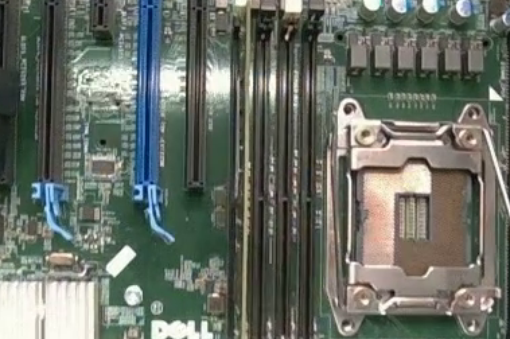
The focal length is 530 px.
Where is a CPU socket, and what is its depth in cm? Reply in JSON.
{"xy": [411, 186], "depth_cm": 23.0}
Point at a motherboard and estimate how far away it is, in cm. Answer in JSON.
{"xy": [306, 149], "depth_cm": 22.9}
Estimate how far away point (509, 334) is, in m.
0.23
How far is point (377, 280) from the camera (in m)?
0.23
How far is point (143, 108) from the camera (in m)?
0.22
